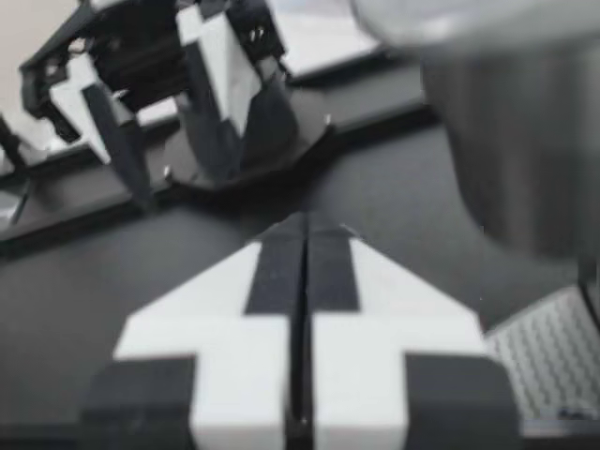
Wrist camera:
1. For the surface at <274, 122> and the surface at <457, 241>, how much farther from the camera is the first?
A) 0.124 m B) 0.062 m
A
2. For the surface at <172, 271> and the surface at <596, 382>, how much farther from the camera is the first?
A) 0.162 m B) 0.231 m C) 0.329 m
B
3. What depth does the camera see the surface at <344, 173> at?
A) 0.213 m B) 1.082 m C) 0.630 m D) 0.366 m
C
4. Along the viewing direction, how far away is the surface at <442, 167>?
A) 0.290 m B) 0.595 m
B
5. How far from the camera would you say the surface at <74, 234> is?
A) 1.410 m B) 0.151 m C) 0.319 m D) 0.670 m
D
